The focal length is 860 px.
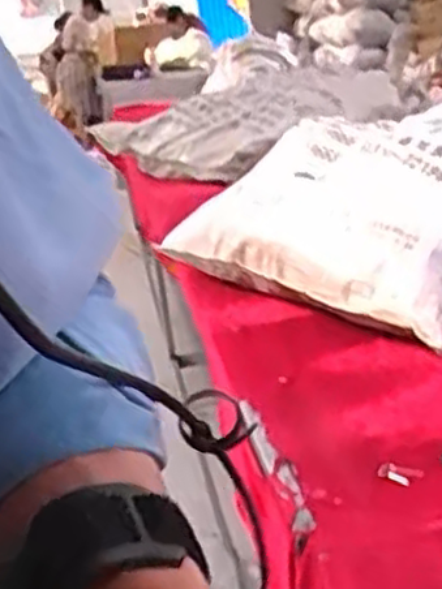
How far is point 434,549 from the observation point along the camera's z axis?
583 millimetres

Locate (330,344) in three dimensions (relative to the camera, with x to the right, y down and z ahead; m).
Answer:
(0.137, 0.062, 1.067)

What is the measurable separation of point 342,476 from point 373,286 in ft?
1.012

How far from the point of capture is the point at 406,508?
25.37 inches

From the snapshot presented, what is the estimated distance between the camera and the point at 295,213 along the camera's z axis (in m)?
1.104

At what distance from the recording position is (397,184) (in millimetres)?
1051

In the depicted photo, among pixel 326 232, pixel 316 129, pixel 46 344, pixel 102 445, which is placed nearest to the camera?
pixel 46 344

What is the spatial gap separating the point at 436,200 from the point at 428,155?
7.2cm

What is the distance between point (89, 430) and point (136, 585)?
6.3cm

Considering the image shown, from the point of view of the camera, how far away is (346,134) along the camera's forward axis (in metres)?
1.154

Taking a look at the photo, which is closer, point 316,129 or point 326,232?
point 326,232

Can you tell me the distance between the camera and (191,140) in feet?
7.623

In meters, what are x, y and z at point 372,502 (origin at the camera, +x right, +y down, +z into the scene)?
(0.122, 0.168, 0.674)

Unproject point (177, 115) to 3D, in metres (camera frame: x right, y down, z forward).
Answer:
(-0.109, -0.462, 2.341)

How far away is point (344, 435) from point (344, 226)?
0.313m

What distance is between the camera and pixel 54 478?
23.5 cm

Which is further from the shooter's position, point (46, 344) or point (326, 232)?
point (326, 232)

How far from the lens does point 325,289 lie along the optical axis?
1025 millimetres

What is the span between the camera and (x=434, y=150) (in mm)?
1086

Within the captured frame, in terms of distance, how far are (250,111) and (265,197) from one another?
1.129 m

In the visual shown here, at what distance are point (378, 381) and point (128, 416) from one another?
25.97 inches

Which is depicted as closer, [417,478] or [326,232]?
[417,478]

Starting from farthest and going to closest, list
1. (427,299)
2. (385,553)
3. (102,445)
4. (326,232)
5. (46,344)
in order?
(326,232), (427,299), (385,553), (102,445), (46,344)
